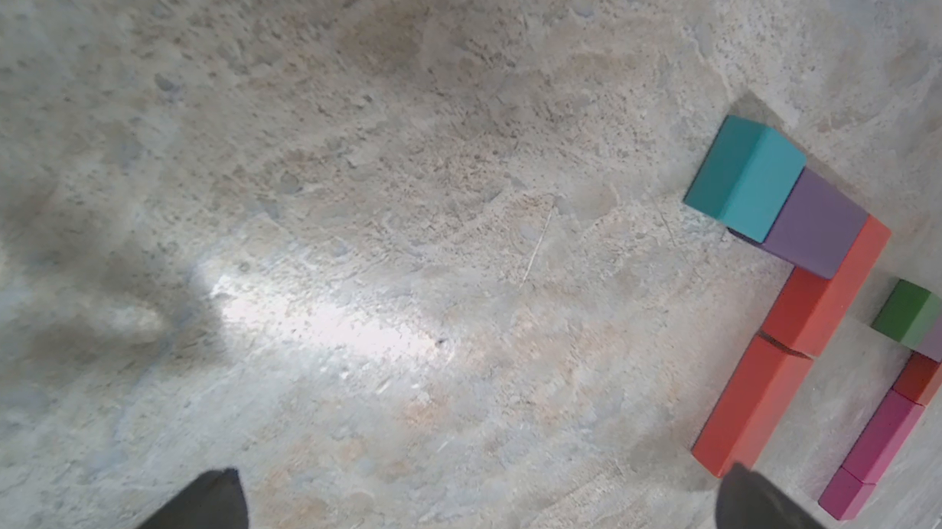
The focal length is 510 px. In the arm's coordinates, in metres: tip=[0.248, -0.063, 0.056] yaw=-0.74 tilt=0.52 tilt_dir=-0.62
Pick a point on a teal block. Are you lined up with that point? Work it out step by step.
Teal block: at (747, 180)
Spot straight below the gripper: (397, 343)
Error right in the picture ≈ 0.106 m
Error up in the picture ≈ 0.026 m
Picture right, in the arm's axes = (cos(yaw), sin(yaw)) = (cos(-0.74), sin(-0.74)) = (0.738, -0.674)
Picture up, in the arm's axes = (-sin(yaw), cos(yaw)) = (0.674, 0.738)
Move = error right × picture right + error up × picture up = 0.106 × (0.738, -0.674) + 0.026 × (0.674, 0.738) = (0.096, -0.052) m
Target = tip + move = (0.248, -0.063) + (0.096, -0.052) = (0.344, -0.115) m
Distance to move = √(0.096² + (-0.052)²) = 0.109 m
Lined up (within 0.02 m)? 0.109 ≥ 0.02, so no
